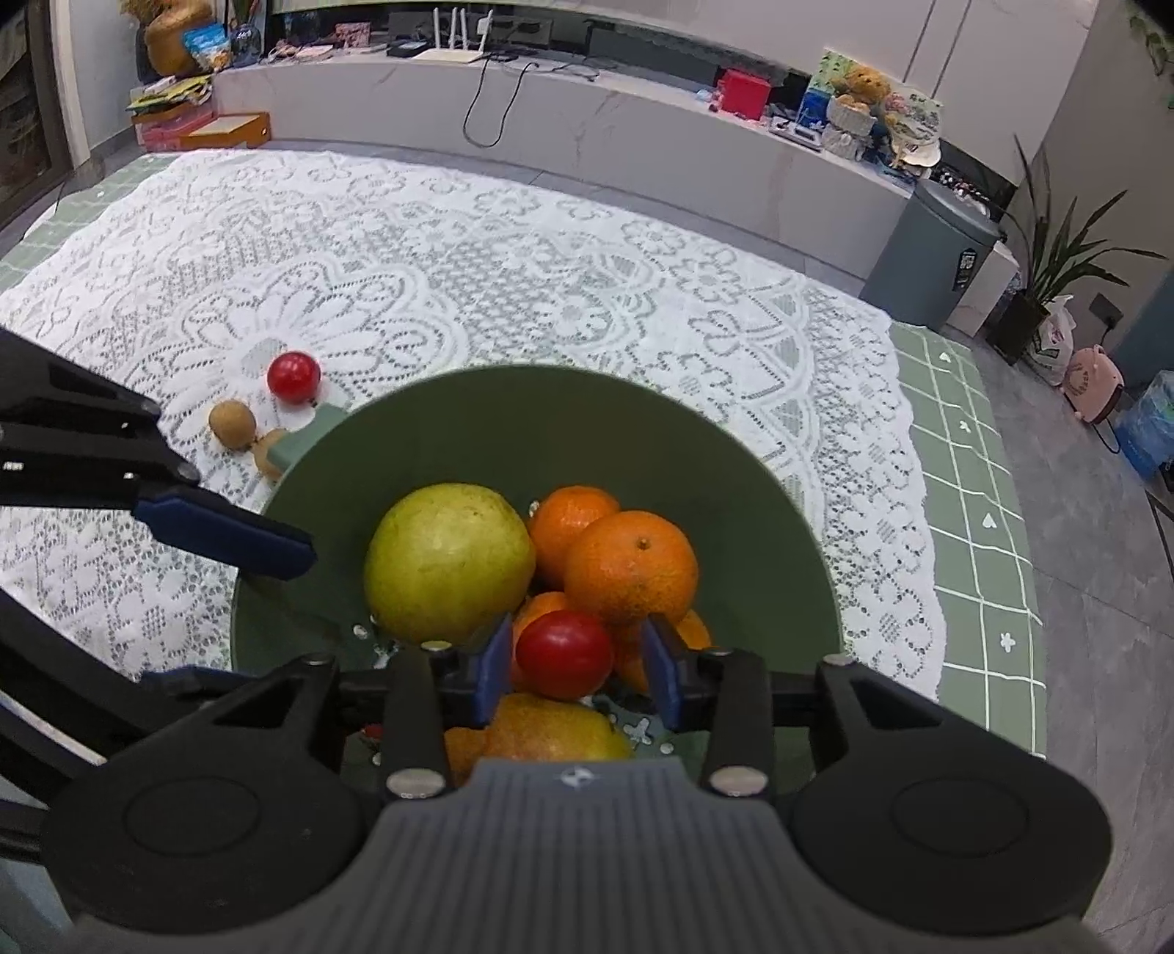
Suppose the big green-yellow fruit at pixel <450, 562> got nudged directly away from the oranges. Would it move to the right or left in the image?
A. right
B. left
B. left
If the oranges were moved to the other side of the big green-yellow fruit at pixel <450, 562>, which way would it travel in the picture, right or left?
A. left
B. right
A. left
